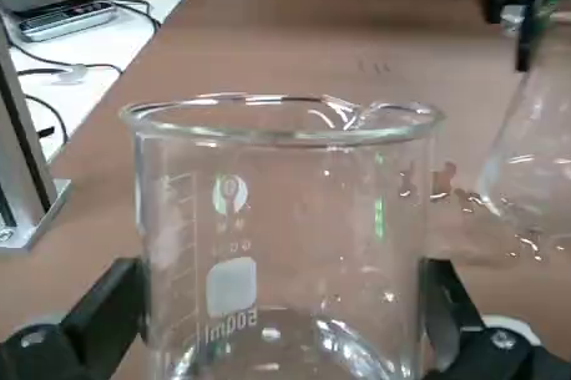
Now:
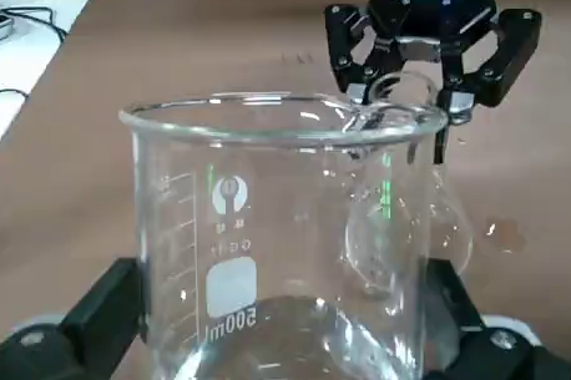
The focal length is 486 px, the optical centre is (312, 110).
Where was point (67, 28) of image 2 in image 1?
[162, 19]
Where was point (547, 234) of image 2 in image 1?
out of view
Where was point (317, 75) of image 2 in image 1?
[392, 83]
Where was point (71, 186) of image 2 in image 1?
hidden
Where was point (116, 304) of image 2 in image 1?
on the gripper
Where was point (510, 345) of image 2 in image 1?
on the gripper
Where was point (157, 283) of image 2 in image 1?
moved
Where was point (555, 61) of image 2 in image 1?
out of view
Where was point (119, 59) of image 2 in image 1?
[206, 50]
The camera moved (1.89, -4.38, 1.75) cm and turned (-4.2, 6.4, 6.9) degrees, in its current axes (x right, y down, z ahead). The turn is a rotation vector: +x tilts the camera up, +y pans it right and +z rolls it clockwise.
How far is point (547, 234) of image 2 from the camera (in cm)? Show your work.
Match in image 1: out of view, so can't triangulate
Depth: about 39.3 cm
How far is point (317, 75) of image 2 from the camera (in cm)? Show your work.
Match in image 1: (392, 83)
Lens distortion: small
Without the rotation = (392, 83) rotated by (4.2, -6.4, -6.9) degrees = (332, 41)
Disparity in y = 41 - 75 = -34 px
Pixels from centre = 41 - 110 = -69 px
Depth = (focal length * move down - pixels from centre * move ahead) / disparity = (486 * (-4.38) - (-69) * 1.75) / (-34) = (-2128.68 - (-120.75)) / (-34) = -2007.93 / (-34) = 59.1 cm
